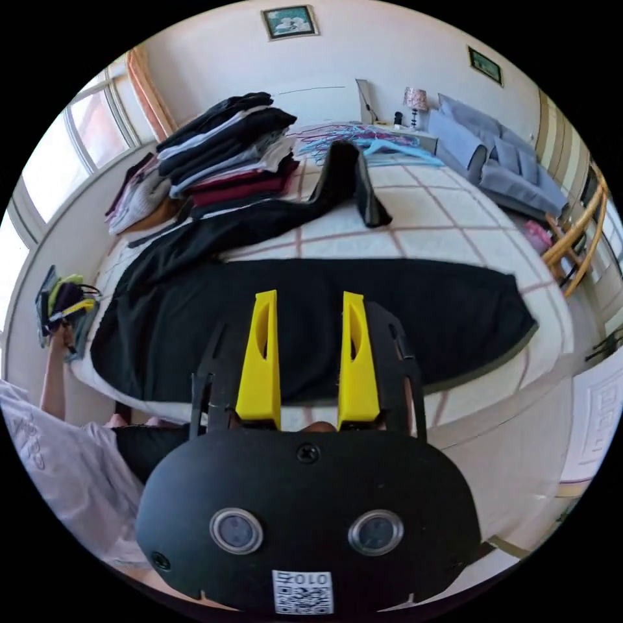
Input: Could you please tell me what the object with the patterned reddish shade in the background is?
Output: It is a table lamp.
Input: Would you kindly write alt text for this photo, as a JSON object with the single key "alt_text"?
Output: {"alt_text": "Fisheye view from a gripper with two yellow fingers over a black garment spread on a bed, with a pile of folded clothes and some hangers behind it."}
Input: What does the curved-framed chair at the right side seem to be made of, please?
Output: Wood or rattan
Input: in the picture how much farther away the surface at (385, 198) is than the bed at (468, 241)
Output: roughly 0.091 m
